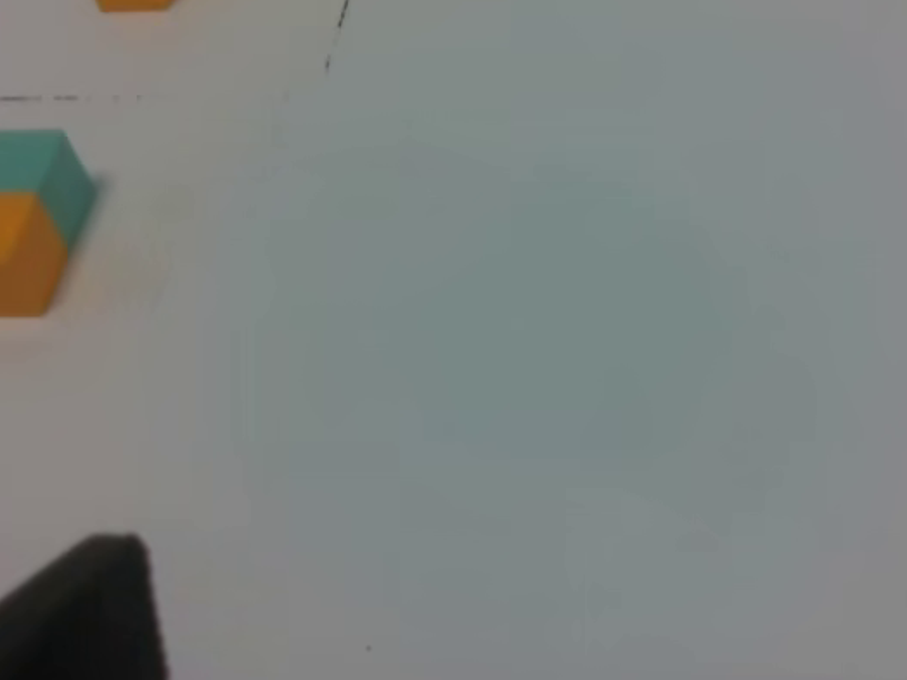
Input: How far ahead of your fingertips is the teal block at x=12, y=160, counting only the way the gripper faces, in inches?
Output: About 14.7 inches.
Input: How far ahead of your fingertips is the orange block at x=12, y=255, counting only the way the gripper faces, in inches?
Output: About 13.0 inches.
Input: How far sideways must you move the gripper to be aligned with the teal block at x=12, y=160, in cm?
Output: Left 22.9 centimeters.
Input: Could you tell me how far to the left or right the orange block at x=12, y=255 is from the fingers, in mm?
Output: Left 217 millimeters.
